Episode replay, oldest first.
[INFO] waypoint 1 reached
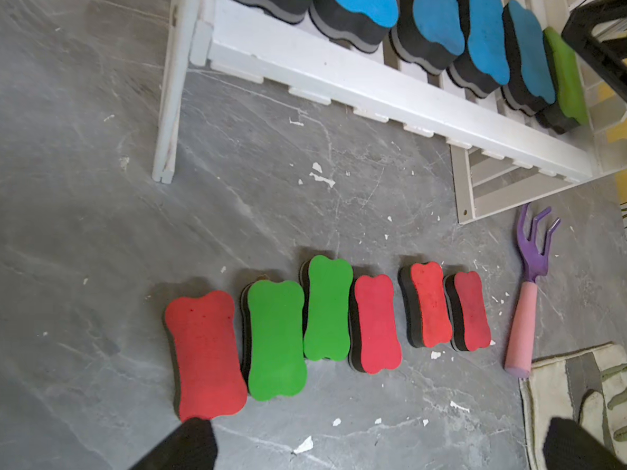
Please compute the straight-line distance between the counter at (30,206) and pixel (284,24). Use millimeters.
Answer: 178 millimetres
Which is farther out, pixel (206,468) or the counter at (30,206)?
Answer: The counter at (30,206)
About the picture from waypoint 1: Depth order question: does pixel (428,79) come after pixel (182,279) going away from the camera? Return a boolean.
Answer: False
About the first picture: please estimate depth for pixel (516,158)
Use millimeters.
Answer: 214 millimetres
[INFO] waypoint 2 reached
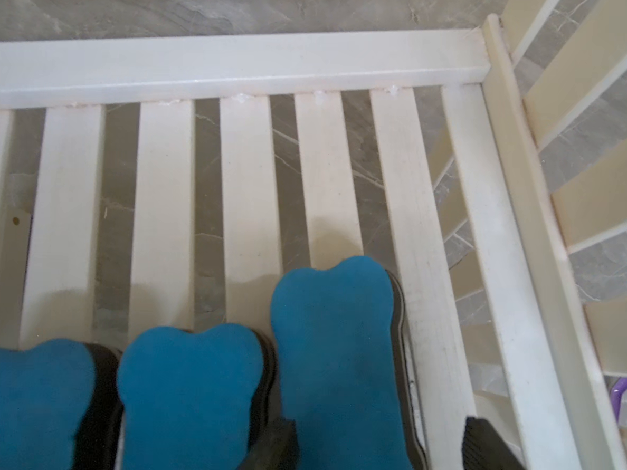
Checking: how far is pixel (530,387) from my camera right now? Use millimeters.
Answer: 111 millimetres
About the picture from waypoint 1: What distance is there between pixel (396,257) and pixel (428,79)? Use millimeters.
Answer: 163 millimetres
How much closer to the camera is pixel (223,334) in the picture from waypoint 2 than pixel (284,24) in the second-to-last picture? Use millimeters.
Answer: 42 millimetres
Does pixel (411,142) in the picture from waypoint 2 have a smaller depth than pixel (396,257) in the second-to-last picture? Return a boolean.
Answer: True
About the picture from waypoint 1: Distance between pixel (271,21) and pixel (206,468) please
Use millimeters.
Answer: 148 millimetres
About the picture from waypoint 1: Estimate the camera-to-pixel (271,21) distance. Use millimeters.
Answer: 146 millimetres
